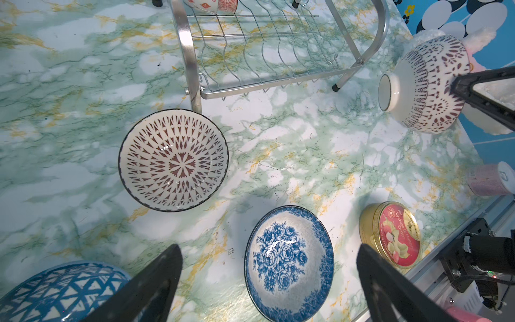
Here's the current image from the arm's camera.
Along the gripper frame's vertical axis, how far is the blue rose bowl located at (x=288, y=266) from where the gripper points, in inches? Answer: 6.6 inches down.
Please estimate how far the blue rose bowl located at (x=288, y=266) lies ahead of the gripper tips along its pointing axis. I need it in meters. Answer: 0.099 meters.
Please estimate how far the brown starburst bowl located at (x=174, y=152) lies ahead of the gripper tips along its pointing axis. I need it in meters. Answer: 0.161 meters.
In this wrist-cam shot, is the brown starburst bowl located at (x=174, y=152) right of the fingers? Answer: No.
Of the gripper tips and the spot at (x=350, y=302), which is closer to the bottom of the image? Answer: The spot at (x=350, y=302).
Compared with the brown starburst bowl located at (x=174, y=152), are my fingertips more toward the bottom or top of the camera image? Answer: Bottom.
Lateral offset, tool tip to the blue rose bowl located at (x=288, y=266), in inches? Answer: 1.3 inches to the right.
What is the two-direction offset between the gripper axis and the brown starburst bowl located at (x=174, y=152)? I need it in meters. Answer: 0.127 meters to the left and 0.026 meters down.
